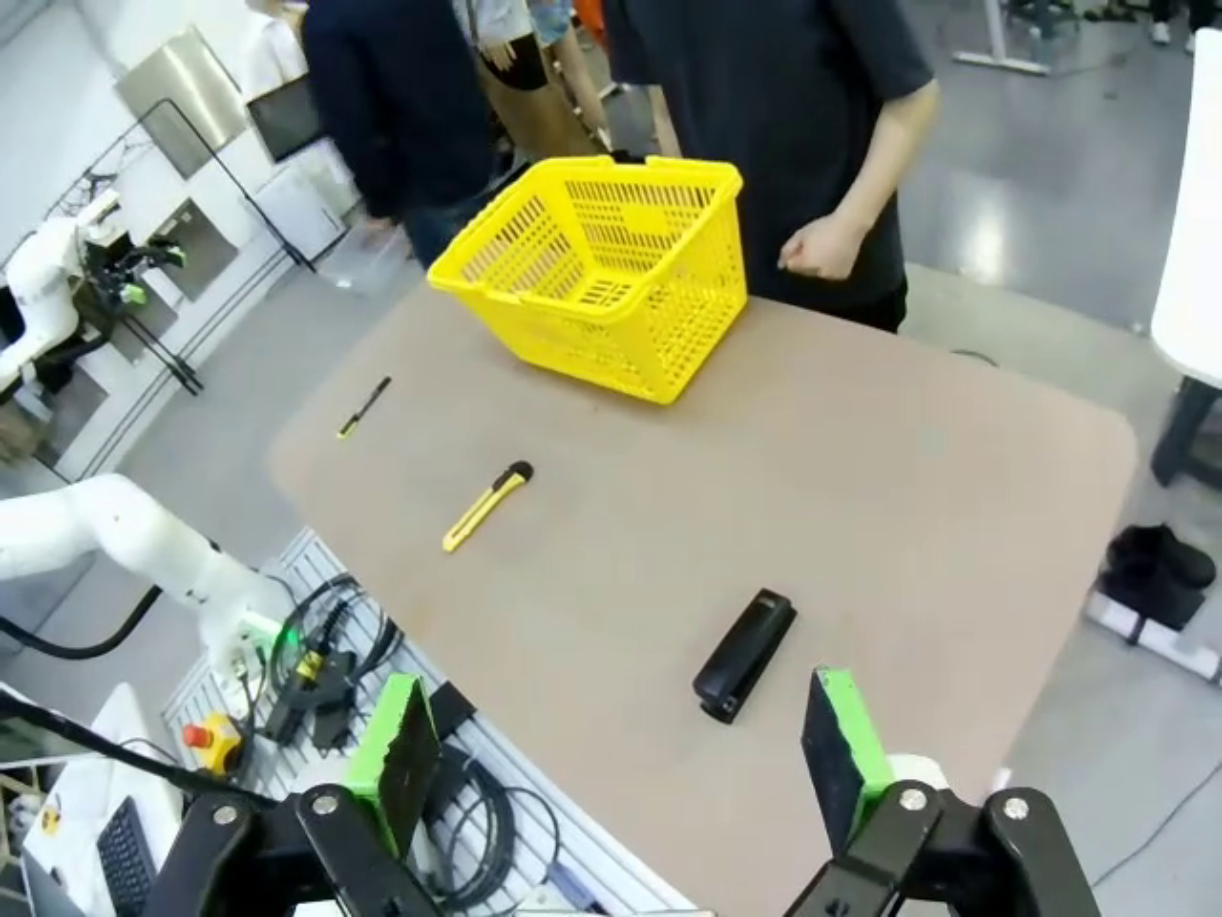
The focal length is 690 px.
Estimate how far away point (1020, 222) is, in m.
1.995
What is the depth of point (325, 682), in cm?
94.8
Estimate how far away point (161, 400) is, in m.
3.943
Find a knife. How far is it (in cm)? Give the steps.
Position in the image: (487, 507)
Opposite edges: (443, 548), (528, 463)
Span in the image = √((528 - 443)² + (548 - 463)²) = 120 px
Actual span ≈ 14.6 cm
Distance = focal length · actual span / span in the image = 690 · 14.6 / 120 = 84.0 cm
